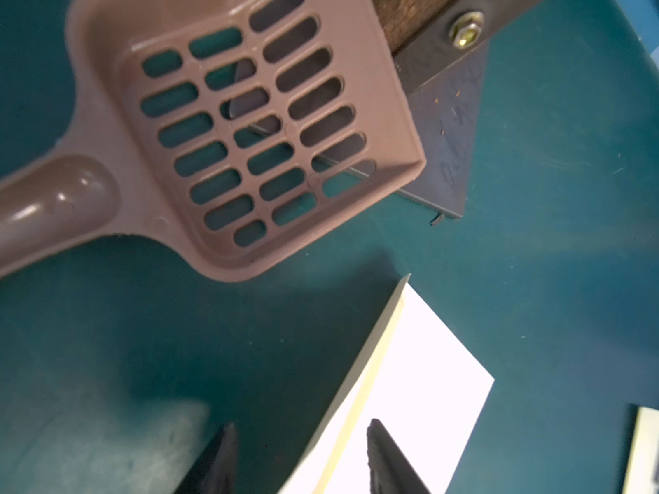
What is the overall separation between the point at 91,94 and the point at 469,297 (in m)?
0.21

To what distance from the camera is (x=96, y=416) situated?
0.09 meters

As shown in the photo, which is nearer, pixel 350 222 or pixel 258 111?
pixel 258 111

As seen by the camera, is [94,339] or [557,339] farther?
[557,339]

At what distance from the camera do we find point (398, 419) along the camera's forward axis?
0.16 metres

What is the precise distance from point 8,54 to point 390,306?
0.18 m

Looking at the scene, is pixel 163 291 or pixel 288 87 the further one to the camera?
pixel 288 87

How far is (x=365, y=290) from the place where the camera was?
149mm

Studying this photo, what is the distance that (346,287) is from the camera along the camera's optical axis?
143mm

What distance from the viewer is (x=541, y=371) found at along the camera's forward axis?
0.24 meters

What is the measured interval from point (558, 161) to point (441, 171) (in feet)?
0.45

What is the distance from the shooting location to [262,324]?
0.12 m

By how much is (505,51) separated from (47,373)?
0.977 feet

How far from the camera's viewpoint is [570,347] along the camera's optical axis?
0.850 ft

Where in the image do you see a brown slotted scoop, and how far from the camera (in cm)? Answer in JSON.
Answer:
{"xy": [254, 140], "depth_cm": 11.7}

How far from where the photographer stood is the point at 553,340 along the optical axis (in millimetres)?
245

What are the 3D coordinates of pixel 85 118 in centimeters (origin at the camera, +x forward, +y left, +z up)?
(7.8, 7.3, 3.6)

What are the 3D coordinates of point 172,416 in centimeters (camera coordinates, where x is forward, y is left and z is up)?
(10.1, 6.3, -6.4)
